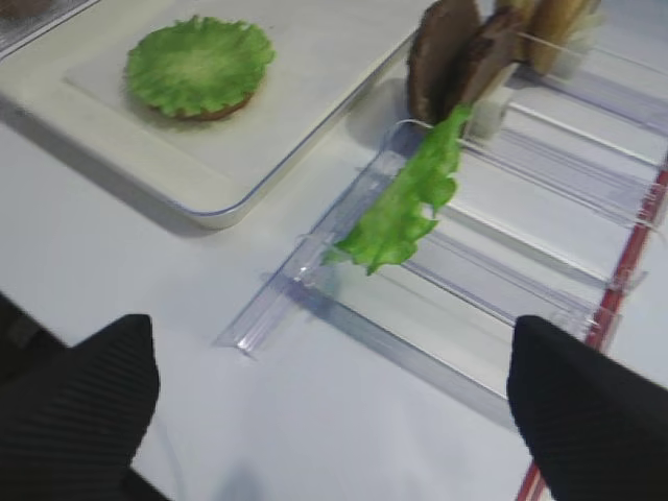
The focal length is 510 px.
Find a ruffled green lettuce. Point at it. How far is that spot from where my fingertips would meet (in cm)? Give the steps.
Where the fingertips would meet: pixel (335, 339), depth ≈ 12.2 cm
Ruffled green lettuce: pixel (200, 65), depth ≈ 40.6 cm
Ahead = object depth - fingertip depth = 40.6 - 12.2 = 28.4 cm
Right of the fingertips ≈ -10.7 cm
Down from the fingertips ≈ -15.9 cm
Total distance = sqrt(ahead^2 + right^2 + down^2) = sqrt(28.4^2 + (-10.7)^2 + (-15.9)^2) = 34.3 cm
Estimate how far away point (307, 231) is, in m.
0.343
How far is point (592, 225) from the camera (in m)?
0.348
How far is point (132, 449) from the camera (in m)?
0.109
